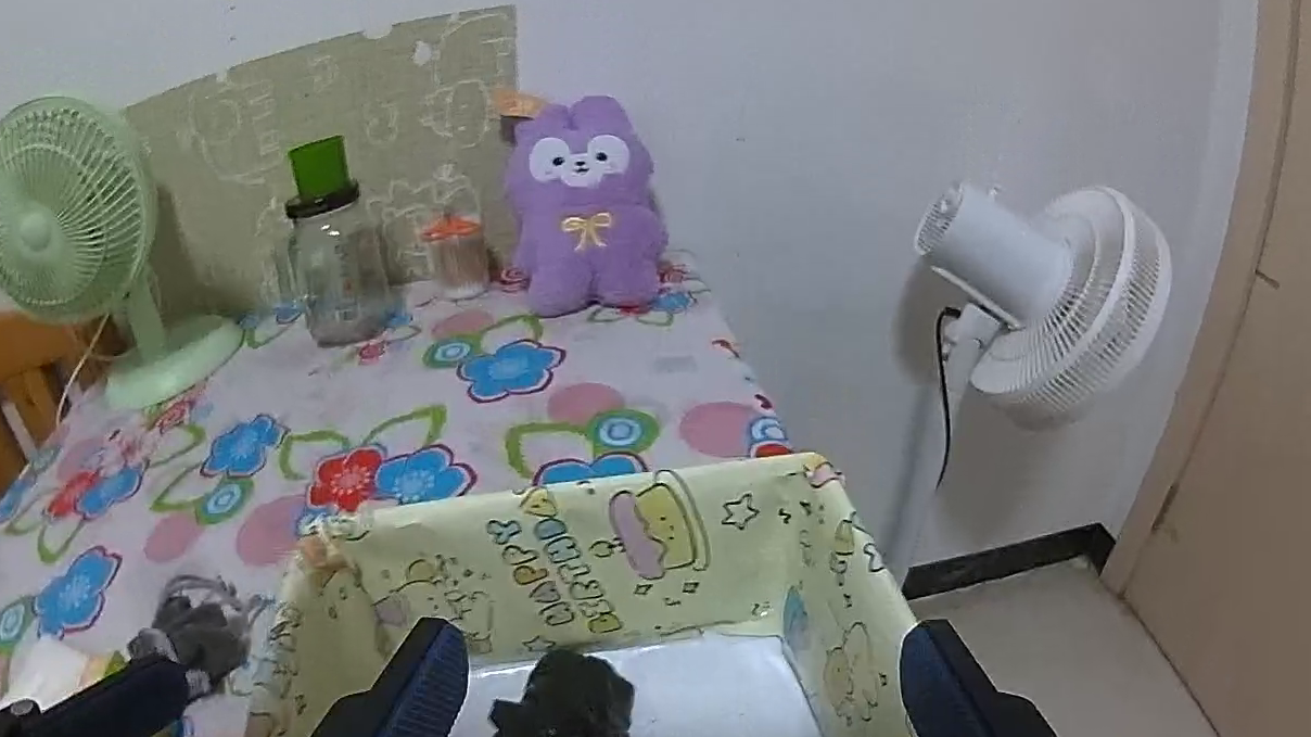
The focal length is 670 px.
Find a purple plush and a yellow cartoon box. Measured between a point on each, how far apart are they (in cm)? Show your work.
Purple plush: at (593, 239), depth: about 55.6 cm
Yellow cartoon box: at (755, 562), depth: about 26.2 cm
Gap across the image: about 25.1 cm
Depth gap = 55.6 - 26.2 = 29.4 cm
Distance = sqrt(gap across the image^2 + depth gap^2) = sqrt(25.1^2 + 29.4^2) = 38.7 cm
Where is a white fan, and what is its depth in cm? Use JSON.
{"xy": [1069, 288], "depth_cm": 58.4}
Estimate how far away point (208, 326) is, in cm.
57.7
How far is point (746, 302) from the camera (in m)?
0.780
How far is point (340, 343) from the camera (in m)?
0.559
